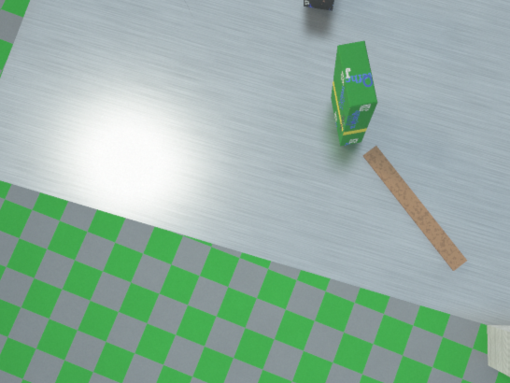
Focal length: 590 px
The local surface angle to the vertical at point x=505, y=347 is 0°.
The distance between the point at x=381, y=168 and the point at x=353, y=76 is 13.8 cm.
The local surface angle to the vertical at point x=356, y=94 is 90°.
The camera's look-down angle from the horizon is 81°.
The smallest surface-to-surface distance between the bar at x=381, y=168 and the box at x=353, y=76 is 1.1 cm.
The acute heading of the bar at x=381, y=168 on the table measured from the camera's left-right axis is 54°.
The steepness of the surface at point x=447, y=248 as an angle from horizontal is 0°.
